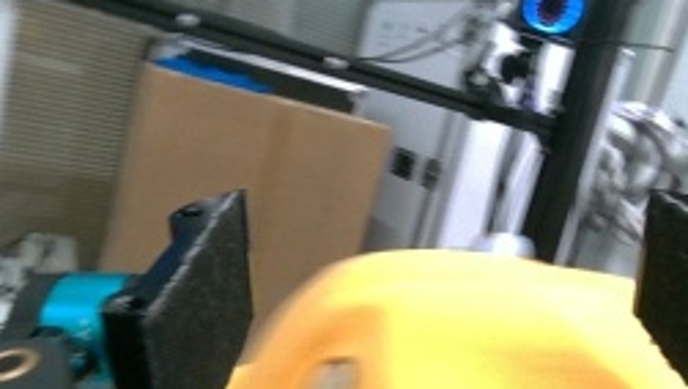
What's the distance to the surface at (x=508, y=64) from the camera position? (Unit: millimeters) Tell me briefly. The distance from the camera to the surface at (x=508, y=64) is 1160 mm.
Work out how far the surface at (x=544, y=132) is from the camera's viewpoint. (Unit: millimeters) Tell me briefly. From the viewpoint of this photo, the surface at (x=544, y=132) is 1294 mm away.
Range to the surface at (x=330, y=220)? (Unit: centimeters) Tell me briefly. The distance between the lens and the surface at (x=330, y=220) is 189.4 cm.
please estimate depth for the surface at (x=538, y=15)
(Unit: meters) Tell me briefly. From where the picture was taken, the surface at (x=538, y=15) is about 1.084 m away.
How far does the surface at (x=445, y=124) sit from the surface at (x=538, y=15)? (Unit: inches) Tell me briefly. The distance separating the surface at (x=538, y=15) and the surface at (x=445, y=124) is roughly 39.1 in.
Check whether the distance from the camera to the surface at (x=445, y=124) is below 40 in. No
